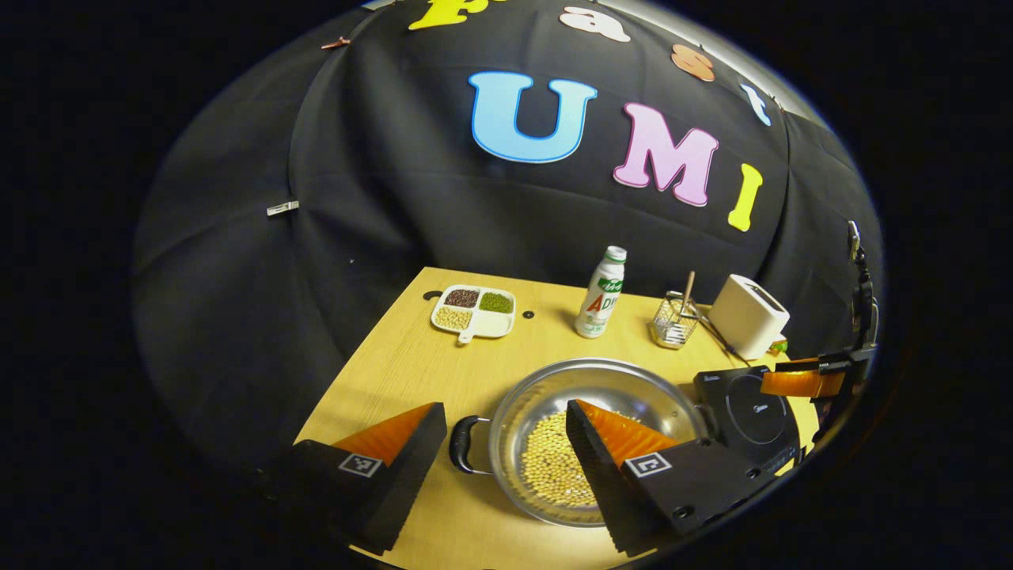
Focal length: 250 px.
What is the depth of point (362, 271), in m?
0.645
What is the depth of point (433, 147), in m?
0.512
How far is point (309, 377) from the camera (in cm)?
50.7
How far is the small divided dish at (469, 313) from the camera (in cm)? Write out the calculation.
Actual size ≈ 15.8 cm
Opposite edges: (433, 308), (513, 322)
Size in the image = sqrt((513 - 433)^2 + (322 - 308)^2) = 81 px
Distance = focal length * actual size / size in the image = 250 * 15.8 / 81 = 48.8 cm
